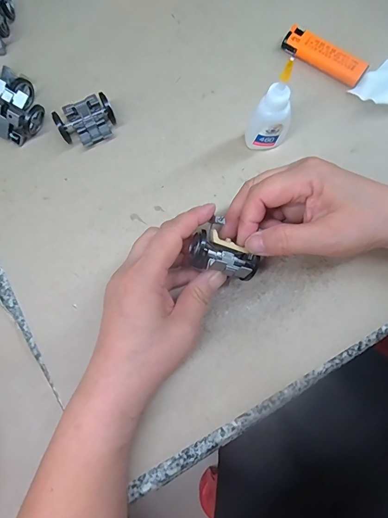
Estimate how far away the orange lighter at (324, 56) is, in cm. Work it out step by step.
Edges: (285, 35), (361, 77)
Physical size ≈ 8.1 cm
Size in pixels = √((361 - 285)² + (77 - 35)²) = 87 px
Focal length ≈ 340 px
Depth = focal length · physical size / size in pixels = 340 · 8.1 / 87 = 31.7 cm
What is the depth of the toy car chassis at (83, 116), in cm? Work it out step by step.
Edges: (60, 133), (112, 110)
Physical size ≈ 5.0 cm
Size in pixels = √((112 - 60)² + (133 - 110)²) = 57 px
Depth = focal length · physical size / size in pixels = 340 · 5.0 / 57 = 29.8 cm
